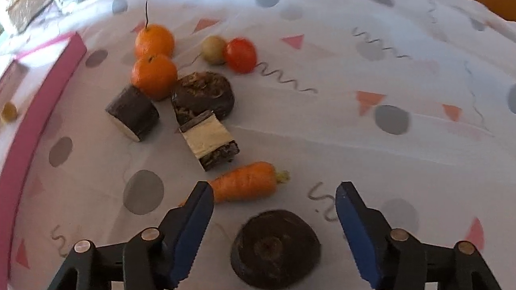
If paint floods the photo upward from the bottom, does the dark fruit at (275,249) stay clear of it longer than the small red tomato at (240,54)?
no
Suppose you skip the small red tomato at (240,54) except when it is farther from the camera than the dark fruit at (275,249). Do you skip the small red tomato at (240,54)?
no
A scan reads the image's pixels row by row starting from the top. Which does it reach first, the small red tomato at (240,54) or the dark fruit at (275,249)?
the small red tomato
